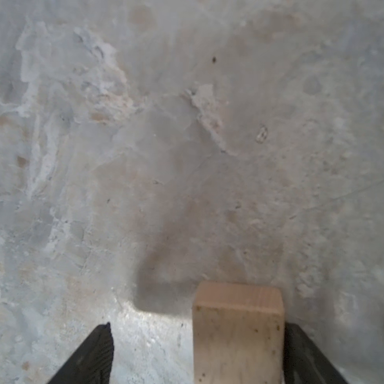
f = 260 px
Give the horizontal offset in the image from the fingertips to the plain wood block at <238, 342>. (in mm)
Right 15 millimeters
